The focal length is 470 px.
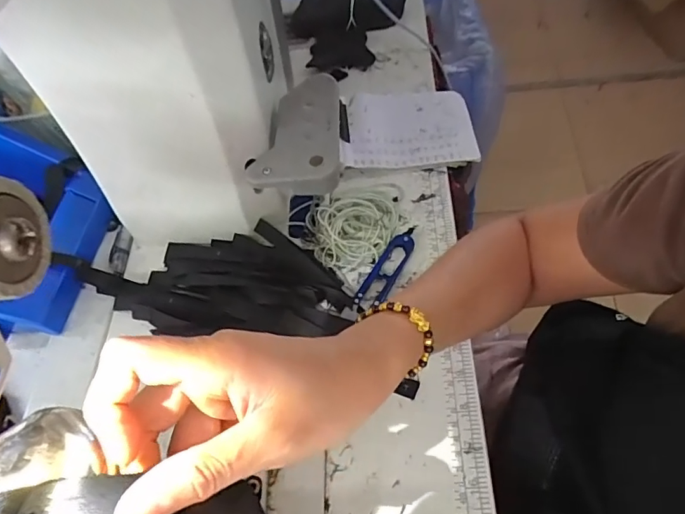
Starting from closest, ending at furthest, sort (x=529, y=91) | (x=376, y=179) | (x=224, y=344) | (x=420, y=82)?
(x=224, y=344) → (x=376, y=179) → (x=420, y=82) → (x=529, y=91)

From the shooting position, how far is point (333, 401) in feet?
0.667

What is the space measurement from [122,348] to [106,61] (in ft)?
0.645

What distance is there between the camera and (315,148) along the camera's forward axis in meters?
0.371

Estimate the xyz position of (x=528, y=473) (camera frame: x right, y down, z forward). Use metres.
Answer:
(0.162, 0.189, 0.395)

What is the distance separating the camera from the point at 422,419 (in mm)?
345

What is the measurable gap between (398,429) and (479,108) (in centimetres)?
60.5

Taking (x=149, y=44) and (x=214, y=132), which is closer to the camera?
(x=149, y=44)

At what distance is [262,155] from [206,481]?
260 millimetres

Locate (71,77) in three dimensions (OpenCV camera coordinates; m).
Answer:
(-0.163, -0.109, 0.308)

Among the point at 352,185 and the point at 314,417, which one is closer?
the point at 314,417

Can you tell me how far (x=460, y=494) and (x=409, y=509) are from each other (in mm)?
36

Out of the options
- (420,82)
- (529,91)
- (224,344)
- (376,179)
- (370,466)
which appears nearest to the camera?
(224,344)

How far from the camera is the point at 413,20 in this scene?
0.568m

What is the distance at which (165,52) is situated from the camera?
11.53 inches

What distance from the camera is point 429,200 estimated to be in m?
0.445

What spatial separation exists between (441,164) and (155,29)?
0.272 meters

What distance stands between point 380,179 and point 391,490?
0.910ft

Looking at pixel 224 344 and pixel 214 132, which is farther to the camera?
pixel 214 132

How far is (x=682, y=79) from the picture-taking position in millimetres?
1327

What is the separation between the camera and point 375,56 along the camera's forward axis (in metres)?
0.565

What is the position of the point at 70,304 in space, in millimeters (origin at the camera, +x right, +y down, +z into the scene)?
(-224, 40, 416)

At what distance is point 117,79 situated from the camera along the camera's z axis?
308 mm
